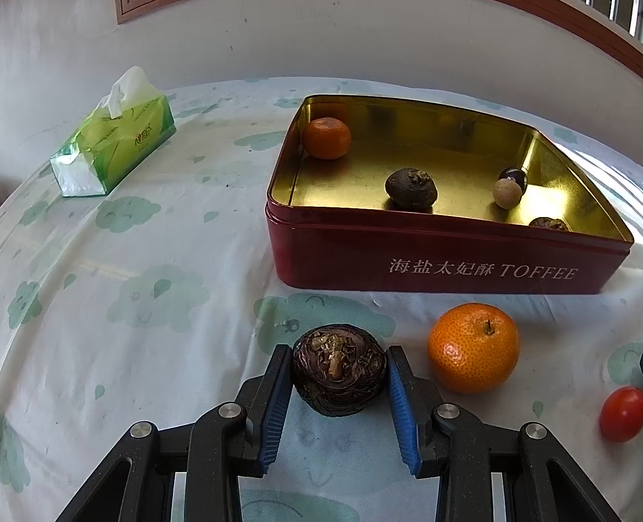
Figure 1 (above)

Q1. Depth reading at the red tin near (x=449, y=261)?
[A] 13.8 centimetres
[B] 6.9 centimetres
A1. A

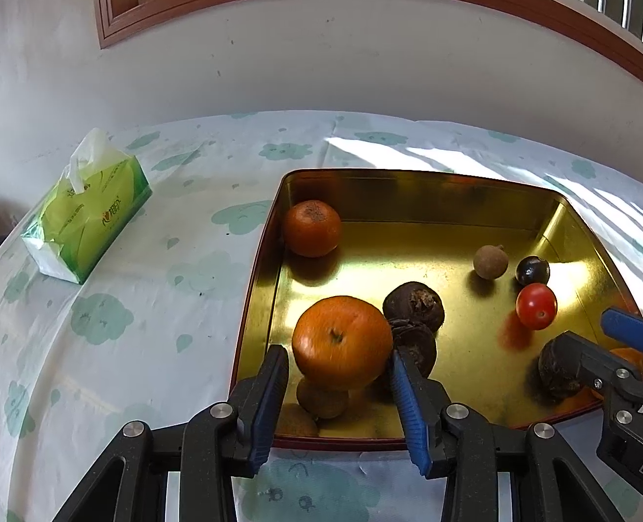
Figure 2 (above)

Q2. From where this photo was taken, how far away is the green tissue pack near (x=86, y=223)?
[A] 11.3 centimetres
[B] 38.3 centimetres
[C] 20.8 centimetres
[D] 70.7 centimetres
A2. C

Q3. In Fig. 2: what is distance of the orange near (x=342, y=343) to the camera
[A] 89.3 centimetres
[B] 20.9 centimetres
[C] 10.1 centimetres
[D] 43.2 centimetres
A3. C

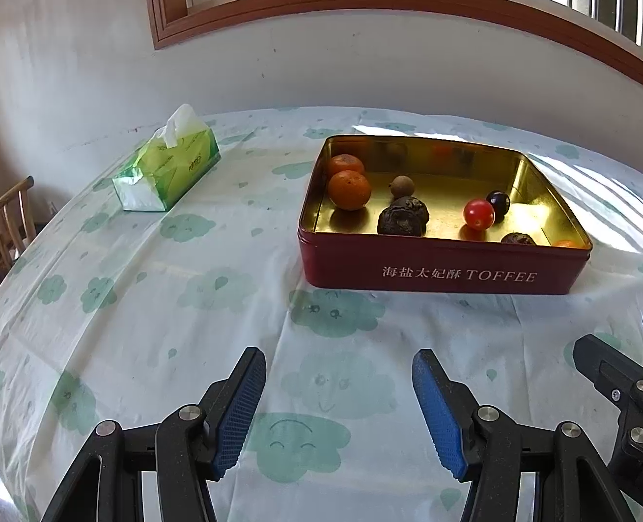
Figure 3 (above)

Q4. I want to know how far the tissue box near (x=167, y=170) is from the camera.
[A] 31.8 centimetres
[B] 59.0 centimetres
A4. A

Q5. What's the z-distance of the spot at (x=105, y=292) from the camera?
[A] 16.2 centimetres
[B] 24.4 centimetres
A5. B

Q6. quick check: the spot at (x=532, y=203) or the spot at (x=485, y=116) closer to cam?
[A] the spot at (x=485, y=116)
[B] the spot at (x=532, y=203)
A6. B

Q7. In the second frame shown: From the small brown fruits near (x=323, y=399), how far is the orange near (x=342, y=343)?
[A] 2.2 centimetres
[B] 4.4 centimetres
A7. B

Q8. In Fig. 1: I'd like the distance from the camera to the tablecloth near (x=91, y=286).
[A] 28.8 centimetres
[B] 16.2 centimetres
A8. B

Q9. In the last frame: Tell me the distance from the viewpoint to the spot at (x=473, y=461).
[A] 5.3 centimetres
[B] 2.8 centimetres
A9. A

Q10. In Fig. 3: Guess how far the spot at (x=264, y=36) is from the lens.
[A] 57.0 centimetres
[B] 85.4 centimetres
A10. A

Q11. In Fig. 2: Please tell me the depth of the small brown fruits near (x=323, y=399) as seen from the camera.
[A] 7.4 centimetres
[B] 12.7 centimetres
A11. B

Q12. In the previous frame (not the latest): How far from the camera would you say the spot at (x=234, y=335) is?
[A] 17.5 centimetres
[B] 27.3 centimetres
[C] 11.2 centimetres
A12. A

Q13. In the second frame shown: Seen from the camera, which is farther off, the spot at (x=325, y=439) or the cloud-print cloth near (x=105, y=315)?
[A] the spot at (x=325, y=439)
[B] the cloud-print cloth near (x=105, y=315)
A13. B

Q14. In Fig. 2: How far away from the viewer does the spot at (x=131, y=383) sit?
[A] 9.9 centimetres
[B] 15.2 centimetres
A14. B

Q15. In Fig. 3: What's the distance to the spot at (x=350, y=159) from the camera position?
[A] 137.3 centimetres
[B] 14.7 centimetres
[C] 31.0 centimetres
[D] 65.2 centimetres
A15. C

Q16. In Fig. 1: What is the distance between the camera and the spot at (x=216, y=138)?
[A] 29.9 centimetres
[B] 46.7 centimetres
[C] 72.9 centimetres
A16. A

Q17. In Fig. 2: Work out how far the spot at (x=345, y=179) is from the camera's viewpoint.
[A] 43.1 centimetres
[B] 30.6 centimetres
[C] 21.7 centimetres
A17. C

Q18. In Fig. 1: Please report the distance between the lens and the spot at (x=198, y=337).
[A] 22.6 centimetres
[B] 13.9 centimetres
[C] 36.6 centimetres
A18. B

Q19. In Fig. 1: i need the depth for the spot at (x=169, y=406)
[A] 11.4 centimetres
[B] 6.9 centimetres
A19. A

